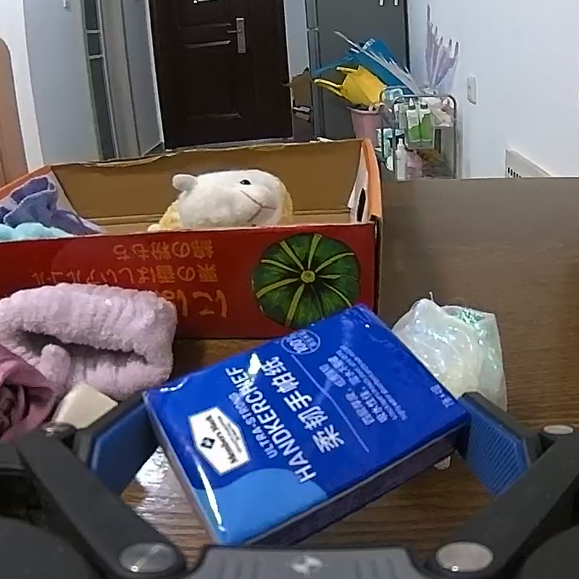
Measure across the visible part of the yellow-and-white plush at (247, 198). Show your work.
Physical span ≈ 7.1 cm
Edge pixels: (173, 202), (289, 196)
Span in pixels = √((289 − 173)² + (202 − 196)²) = 116 px
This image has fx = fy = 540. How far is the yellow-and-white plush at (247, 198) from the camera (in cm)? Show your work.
Depth = focal length × physical span ÷ span in pixels = 540 × 7.1 ÷ 116 = 33.1 cm
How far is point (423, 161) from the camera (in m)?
1.97
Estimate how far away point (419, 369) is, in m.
0.13
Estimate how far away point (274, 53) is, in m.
4.34
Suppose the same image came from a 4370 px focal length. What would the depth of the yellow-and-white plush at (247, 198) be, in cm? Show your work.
Depth = focal length × physical span ÷ span in pixels = 4370 × 7.1 ÷ 116 = 267.5 cm
